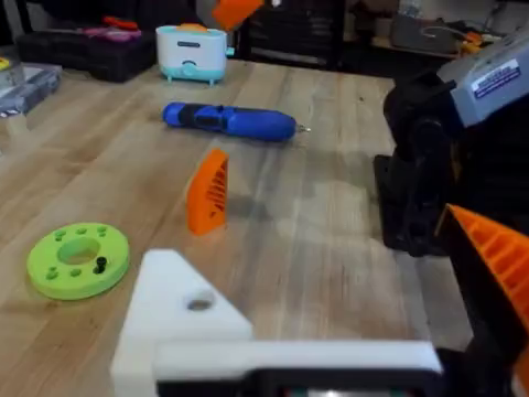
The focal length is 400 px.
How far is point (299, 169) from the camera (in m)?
0.559
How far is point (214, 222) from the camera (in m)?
0.437
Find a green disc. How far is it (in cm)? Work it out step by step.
Pixel: (77, 258)
Edge pixels: (28, 261), (128, 261)
Size in pixels = 128 - 28 = 100 px
True size ~ 8.8 cm
Depth = focal length * true size / size in pixels = 400 * 8.8 / 100 = 35.2 cm
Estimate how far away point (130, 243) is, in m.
0.416
